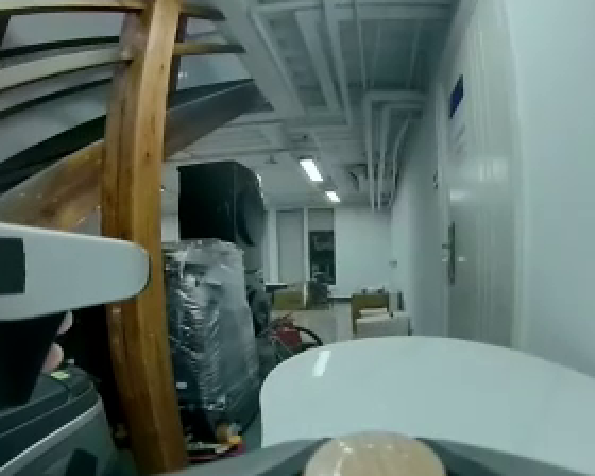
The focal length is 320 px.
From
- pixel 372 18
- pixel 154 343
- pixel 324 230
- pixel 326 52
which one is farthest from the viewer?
pixel 324 230

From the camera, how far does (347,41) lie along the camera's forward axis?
1.810 metres

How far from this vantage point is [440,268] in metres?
1.662

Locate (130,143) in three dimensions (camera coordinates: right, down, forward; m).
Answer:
(-0.500, -0.284, 0.949)

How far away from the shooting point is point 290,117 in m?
2.720

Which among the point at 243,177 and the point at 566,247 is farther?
the point at 243,177

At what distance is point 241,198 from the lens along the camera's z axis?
2195 millimetres

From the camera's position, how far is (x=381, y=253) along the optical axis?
3.468 meters

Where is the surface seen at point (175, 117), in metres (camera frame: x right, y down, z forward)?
(-0.513, -0.497, 1.334)

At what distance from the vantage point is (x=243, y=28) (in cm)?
163.1

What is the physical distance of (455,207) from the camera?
1.395 m

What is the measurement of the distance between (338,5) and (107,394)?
1.962 meters

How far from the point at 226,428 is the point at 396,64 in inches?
92.09

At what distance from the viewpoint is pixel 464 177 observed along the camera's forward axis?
123.9cm

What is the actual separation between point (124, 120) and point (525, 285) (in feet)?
4.044

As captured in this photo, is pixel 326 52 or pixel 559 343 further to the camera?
pixel 326 52

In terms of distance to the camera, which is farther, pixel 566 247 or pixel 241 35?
pixel 241 35

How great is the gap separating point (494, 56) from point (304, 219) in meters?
2.877

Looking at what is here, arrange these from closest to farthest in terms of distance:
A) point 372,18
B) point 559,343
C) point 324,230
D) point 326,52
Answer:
1. point 559,343
2. point 372,18
3. point 326,52
4. point 324,230

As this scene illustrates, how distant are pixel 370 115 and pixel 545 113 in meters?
1.941

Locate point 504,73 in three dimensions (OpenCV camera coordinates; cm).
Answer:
(57.3, -51.0, 77.7)

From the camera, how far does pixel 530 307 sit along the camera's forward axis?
631mm

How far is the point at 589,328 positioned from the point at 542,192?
338 mm
